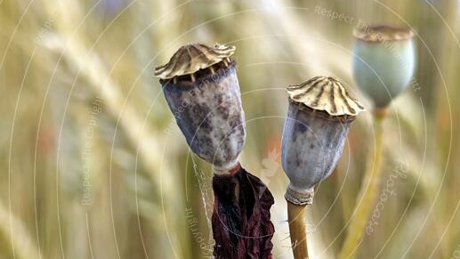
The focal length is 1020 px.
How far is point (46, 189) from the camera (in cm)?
20.3
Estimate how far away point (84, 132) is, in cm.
19.5
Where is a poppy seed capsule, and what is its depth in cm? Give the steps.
Location: (206, 101)
Endpoints: (189, 44), (227, 172)
Apparent size = sqrt((227 - 189)**2 + (172 - 44)**2) = 134 px
Physical size ~ 1.8 cm
Depth = focal length * physical size / apparent size = 1020 * 1.8 / 134 = 13.7 cm
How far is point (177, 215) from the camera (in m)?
0.194
